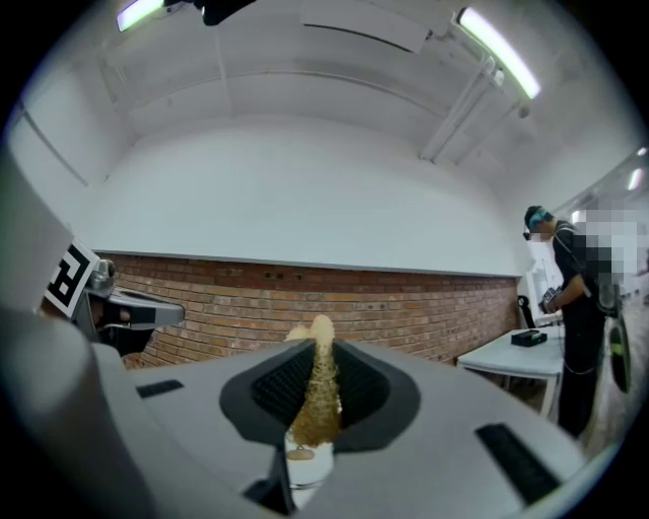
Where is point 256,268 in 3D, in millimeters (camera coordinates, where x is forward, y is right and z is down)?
(876, -425, 38)

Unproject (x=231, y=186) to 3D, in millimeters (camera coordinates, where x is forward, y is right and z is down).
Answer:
(864, -630, -504)

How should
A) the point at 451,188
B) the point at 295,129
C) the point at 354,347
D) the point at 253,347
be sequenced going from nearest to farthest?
the point at 354,347 → the point at 253,347 → the point at 295,129 → the point at 451,188

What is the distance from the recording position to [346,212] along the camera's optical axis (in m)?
0.949

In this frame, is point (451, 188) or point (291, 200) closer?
point (291, 200)

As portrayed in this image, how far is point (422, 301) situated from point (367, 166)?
45.50 inches

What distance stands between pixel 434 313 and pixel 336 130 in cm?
187.6

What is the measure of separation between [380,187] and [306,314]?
106.4 cm

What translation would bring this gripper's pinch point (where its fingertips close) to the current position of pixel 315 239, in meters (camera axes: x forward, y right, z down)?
(0.746, -0.053, -0.177)

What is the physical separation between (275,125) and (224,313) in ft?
5.401

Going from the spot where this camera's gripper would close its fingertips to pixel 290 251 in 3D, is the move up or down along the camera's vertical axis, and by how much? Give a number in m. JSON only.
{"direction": "up", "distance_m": 0.106}

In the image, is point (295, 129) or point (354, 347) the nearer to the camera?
point (354, 347)

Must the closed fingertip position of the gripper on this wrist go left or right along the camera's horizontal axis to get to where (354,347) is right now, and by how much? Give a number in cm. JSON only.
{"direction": "right", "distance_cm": 2.6}

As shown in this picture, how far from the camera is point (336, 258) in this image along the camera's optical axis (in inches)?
32.97

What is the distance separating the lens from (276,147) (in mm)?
1036

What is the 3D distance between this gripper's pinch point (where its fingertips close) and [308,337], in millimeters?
16

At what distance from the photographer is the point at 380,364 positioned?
6.7cm

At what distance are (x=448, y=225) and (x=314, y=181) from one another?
1.186 meters

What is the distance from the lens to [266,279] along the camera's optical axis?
2.848ft

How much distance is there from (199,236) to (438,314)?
171.3 centimetres

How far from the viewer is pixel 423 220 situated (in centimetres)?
106.9

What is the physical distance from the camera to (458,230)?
3.734 ft

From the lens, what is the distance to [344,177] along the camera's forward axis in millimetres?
1047

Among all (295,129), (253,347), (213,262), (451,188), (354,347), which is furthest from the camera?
(451,188)

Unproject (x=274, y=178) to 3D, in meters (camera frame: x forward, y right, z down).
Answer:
(0.936, -0.354, -0.562)

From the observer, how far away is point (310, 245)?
0.835 metres

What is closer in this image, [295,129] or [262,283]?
[262,283]
